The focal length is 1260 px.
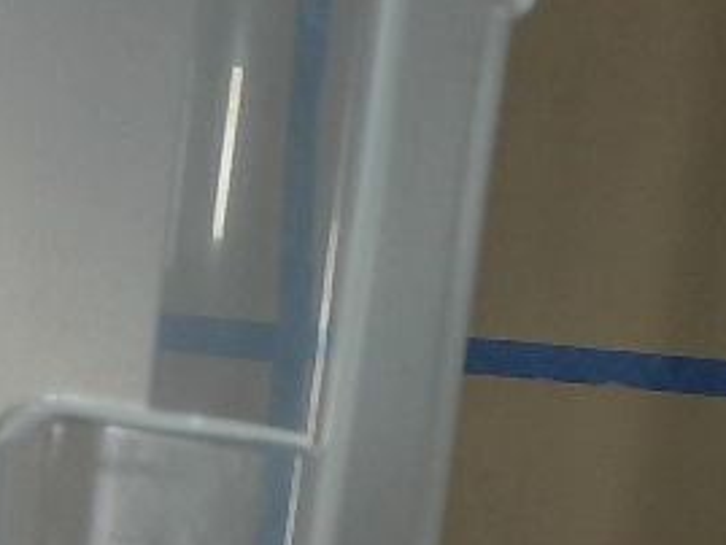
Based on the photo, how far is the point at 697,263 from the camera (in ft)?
1.06

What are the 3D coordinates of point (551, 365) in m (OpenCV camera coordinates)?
(0.050, 0.025, 0.334)

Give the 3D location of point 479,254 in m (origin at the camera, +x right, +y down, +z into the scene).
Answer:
(0.031, -0.005, 0.332)

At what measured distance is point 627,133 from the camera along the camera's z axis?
0.32m

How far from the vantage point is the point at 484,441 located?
0.34 metres

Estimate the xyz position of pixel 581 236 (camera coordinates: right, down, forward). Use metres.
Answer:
(0.057, -0.010, 0.327)

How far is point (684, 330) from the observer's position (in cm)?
32.7

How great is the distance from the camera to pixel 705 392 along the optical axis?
32.9 cm

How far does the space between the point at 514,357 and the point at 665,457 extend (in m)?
0.05

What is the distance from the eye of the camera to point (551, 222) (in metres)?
0.33

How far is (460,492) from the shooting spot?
34.3 cm

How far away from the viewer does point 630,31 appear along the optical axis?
0.32 meters

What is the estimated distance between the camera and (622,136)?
1.056 feet
